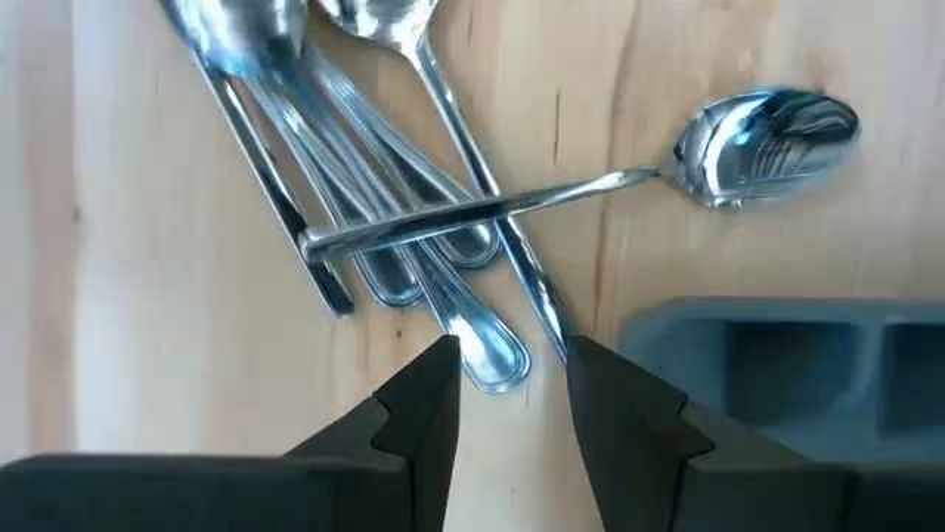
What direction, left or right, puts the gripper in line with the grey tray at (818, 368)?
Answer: The grey tray? right.
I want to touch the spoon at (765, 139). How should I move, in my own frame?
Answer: Go 7.7 cm to the right, 4.4 cm up and 5.2 cm forward.
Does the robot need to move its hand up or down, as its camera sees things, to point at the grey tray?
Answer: Needs to go down.
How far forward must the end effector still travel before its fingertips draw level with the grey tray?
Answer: That'd be 4.4 cm.
